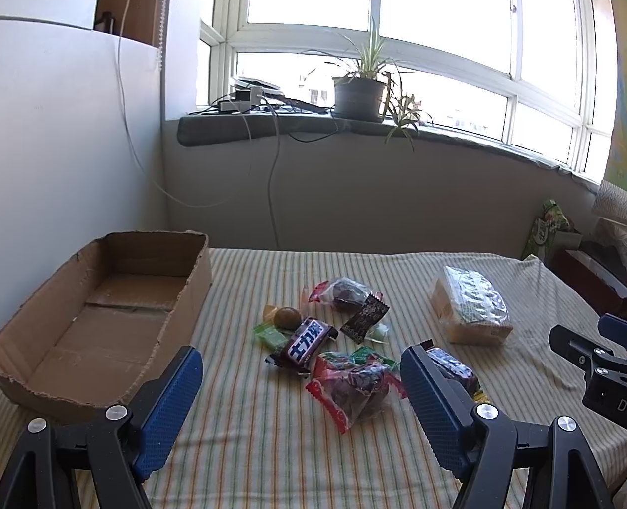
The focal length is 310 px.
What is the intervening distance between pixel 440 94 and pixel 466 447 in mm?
1716

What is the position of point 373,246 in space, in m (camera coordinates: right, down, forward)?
(0.168, -0.024, 0.843)

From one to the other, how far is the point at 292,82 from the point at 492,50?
1191 mm

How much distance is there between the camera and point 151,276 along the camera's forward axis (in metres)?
0.365

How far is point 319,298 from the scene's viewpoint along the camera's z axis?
0.333 metres

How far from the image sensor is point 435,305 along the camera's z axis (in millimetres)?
355

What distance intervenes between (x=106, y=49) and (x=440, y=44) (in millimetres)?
1571

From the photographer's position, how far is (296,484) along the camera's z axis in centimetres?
16.3

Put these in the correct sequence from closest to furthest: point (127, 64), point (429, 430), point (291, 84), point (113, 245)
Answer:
1. point (429, 430)
2. point (113, 245)
3. point (127, 64)
4. point (291, 84)

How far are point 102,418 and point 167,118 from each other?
79.4 cm

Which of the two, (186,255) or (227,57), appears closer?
(186,255)

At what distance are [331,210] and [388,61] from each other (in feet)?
3.281

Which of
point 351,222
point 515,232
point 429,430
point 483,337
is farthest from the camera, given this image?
point 515,232

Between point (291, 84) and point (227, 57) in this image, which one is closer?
point (227, 57)

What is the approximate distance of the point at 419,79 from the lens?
1.333 m

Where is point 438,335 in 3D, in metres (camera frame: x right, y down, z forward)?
(0.142, 0.090, 0.316)

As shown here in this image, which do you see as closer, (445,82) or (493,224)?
(493,224)

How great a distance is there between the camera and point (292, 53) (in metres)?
1.235

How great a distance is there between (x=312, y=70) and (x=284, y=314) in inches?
52.61

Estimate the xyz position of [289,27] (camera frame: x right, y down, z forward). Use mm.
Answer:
(-101, -1075, 1154)

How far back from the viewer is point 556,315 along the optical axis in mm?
343

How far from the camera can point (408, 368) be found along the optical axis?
0.335 ft

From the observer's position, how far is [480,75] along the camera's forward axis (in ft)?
4.242
